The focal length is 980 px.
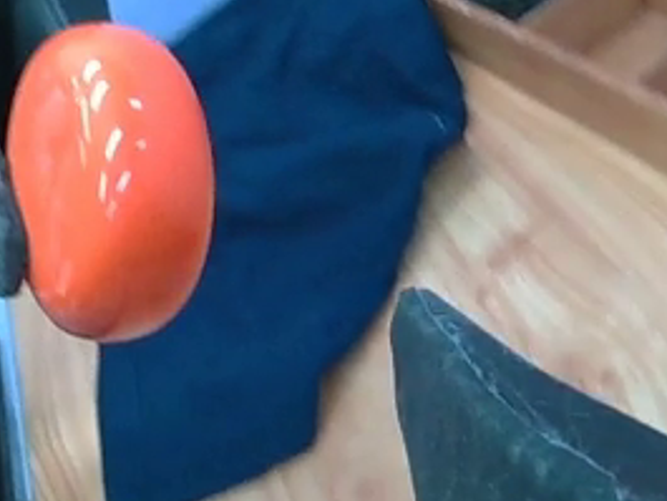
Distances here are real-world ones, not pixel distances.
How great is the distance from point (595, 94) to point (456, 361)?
434 millimetres

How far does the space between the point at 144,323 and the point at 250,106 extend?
0.520 metres

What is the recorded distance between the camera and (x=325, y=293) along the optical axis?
0.527m

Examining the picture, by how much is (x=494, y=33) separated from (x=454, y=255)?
13.9 centimetres

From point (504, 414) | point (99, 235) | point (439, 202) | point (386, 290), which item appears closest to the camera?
point (504, 414)

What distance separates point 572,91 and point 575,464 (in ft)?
1.566

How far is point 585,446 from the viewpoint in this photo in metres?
0.092

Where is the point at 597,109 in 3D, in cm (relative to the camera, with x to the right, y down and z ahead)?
(13.7, -7.5, 52.9)

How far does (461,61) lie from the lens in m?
0.628

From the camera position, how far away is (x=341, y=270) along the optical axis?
53.3cm

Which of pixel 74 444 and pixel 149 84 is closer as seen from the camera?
pixel 149 84

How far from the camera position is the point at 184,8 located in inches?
29.78

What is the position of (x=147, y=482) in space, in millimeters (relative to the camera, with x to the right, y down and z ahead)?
(-93, 114, 485)

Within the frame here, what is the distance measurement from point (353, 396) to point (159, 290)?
0.355m

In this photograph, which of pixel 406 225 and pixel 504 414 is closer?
pixel 504 414

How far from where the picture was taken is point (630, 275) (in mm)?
480

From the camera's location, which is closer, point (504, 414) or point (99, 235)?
point (504, 414)

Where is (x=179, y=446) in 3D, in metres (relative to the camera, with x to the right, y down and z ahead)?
(-0.078, 0.098, 0.492)

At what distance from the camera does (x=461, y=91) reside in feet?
1.958

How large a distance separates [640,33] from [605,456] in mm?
539

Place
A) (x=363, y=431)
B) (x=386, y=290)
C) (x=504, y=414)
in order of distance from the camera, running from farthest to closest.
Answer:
(x=386, y=290) → (x=363, y=431) → (x=504, y=414)

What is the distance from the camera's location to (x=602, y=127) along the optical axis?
1.758ft

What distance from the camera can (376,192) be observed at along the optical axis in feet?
1.792
